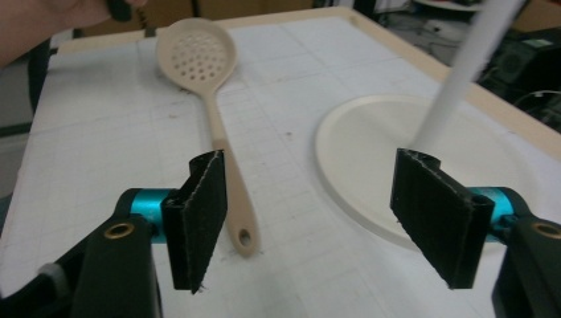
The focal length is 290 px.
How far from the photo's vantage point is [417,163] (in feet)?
0.288

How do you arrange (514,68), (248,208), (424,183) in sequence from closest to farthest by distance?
1. (424,183)
2. (248,208)
3. (514,68)

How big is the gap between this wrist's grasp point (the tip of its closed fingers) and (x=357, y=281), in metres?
0.127

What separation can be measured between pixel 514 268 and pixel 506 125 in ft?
1.192

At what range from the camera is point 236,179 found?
25.3 centimetres

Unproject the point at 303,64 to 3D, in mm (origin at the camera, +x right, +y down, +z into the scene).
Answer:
(37, -145, 435)

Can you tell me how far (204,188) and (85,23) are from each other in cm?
35.3

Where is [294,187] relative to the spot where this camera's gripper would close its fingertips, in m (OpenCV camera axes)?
(0.005, 0.017, 0.149)

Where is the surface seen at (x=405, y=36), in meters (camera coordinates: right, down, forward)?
(1.019, -0.996, 2.306)

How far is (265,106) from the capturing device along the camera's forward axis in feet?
1.157

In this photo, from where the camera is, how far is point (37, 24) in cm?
30.6

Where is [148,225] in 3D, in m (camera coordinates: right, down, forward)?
(-0.030, 0.015, 0.066)

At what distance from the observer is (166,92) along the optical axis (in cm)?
36.9

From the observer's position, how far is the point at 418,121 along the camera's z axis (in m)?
0.318

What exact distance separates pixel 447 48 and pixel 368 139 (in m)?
2.375

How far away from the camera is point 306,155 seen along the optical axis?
0.293 metres

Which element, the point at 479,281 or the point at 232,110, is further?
the point at 232,110

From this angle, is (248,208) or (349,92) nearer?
(248,208)

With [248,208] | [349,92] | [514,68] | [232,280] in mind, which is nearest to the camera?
[232,280]

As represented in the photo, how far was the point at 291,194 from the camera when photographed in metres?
0.257

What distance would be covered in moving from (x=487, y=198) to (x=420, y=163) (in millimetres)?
22

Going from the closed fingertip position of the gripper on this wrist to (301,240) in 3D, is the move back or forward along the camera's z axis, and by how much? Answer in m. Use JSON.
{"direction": "forward", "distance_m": 0.111}

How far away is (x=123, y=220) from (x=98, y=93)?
14.52 inches

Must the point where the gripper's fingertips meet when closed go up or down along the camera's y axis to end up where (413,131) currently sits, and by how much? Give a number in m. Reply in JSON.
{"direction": "up", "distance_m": 0.038}

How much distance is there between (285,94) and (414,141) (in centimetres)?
17.0

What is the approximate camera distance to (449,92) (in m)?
0.230

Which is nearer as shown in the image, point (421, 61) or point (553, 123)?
point (421, 61)
